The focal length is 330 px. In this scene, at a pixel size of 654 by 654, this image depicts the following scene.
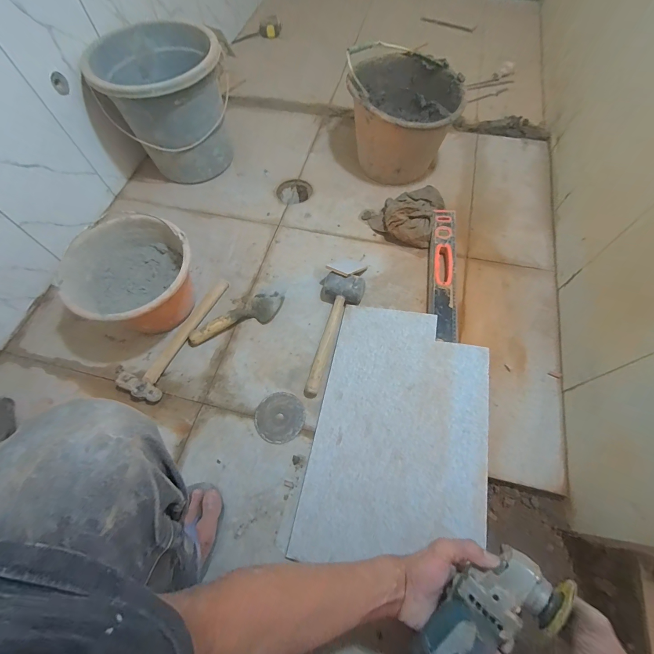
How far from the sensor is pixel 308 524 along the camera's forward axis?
0.564 metres

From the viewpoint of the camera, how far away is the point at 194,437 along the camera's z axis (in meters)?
0.648

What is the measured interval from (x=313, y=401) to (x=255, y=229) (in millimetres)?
501

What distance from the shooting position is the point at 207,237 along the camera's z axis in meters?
0.879

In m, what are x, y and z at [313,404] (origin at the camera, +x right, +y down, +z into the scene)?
(-0.028, 0.159, 0.664)

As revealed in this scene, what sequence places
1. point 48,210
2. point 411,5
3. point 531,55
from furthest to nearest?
point 411,5, point 531,55, point 48,210

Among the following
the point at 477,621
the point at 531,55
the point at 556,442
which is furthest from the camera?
the point at 531,55

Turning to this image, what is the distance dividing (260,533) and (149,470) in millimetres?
388

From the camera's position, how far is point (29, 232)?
76.2cm

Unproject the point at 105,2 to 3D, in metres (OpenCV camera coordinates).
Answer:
(-0.545, -0.796, 0.814)

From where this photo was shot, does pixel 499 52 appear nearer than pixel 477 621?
No

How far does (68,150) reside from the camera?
82.2 centimetres

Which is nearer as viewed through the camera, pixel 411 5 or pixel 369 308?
pixel 369 308

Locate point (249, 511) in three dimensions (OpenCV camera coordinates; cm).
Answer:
(-13.9, 33.2, 58.5)

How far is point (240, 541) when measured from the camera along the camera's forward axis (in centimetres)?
56.3

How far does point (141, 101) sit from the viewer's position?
76.0cm

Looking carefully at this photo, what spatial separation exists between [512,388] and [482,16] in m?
1.784

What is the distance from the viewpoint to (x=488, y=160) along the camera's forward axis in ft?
3.298

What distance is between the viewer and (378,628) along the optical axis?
19.41 inches

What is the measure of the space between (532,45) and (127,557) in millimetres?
1932

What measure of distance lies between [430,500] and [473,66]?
148.0cm

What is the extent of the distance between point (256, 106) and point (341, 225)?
635 mm

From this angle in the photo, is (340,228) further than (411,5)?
No
